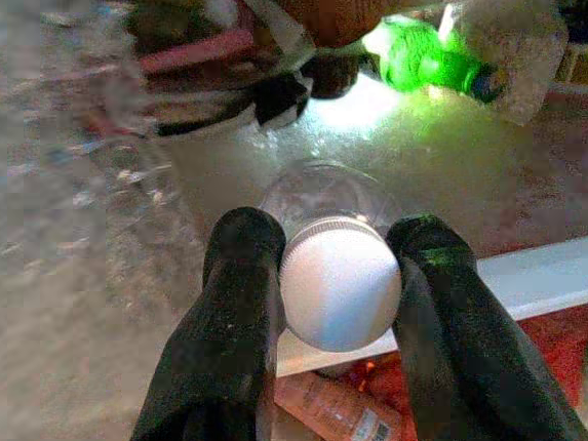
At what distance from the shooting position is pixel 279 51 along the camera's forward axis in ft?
1.012

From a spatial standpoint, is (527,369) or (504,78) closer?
(527,369)

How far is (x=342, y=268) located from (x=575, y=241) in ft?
0.596

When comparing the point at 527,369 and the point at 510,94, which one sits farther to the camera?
the point at 510,94

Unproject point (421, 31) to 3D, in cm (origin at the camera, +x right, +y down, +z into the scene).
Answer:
(11.4, -17.0, 37.0)

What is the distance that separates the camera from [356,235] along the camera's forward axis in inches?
3.48

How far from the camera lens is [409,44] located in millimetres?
372

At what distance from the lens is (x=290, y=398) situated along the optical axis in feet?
0.948

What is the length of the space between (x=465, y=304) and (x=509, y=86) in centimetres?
33.1

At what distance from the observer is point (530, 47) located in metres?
0.321

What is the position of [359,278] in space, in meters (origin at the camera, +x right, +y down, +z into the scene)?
(0.014, 0.012, 0.087)

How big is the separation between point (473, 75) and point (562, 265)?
0.669ft

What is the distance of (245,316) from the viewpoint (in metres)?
0.065

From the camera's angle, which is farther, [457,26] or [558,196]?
[457,26]

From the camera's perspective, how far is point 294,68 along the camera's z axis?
0.323 m

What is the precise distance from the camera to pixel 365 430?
0.293 metres

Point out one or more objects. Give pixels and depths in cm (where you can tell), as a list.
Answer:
- matt white ribbed cap (341, 283): 8.7 cm
- clear plastic bottle (328, 199)
